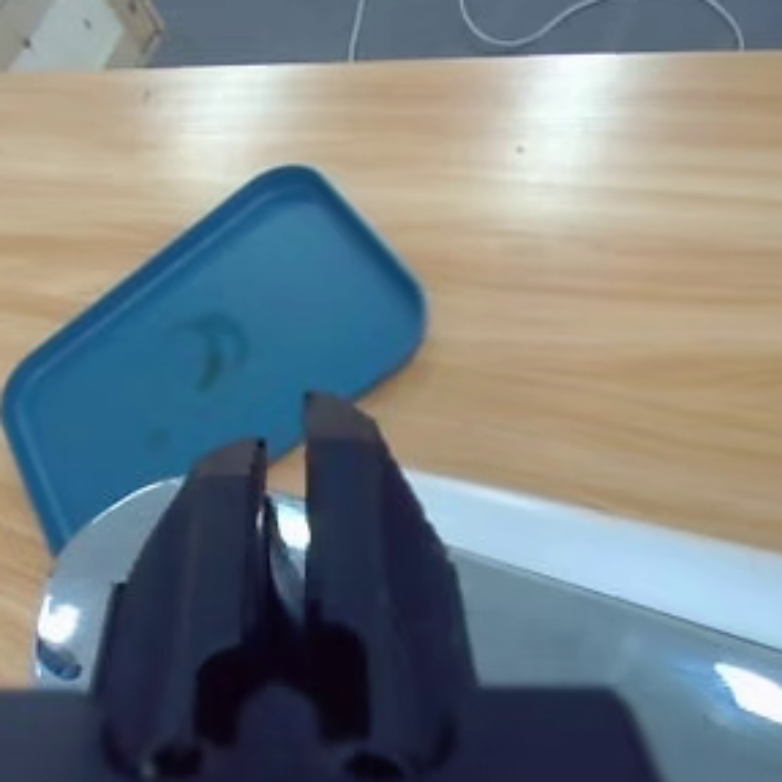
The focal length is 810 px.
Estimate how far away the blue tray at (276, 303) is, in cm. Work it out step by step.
Real size: about 23.1 cm
Edges: (30, 496), (374, 238)
Apparent size = sqrt((374 - 30)^2 + (496 - 238)^2) = 430 px
Depth = focal length * real size / apparent size = 810 * 23.1 / 430 = 43.5 cm
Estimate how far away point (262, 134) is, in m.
0.48
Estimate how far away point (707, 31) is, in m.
1.29
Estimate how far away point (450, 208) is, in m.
0.41
